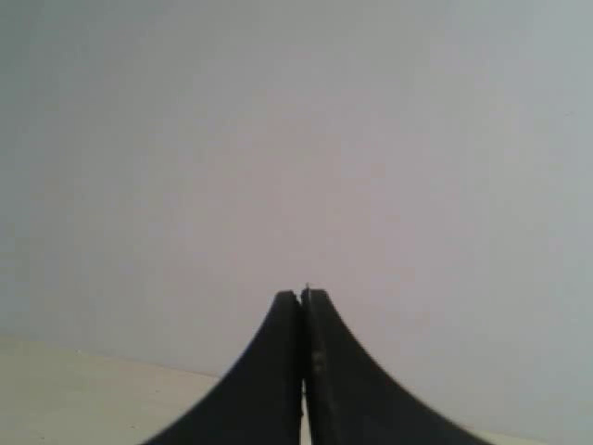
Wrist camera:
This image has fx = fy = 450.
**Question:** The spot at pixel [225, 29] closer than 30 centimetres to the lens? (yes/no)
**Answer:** no

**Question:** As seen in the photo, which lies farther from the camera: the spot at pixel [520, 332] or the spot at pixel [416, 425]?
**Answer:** spot at pixel [520, 332]

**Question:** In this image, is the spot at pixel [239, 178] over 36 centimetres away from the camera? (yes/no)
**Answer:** yes

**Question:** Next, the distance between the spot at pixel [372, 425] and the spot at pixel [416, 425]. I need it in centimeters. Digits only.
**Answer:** 0.6

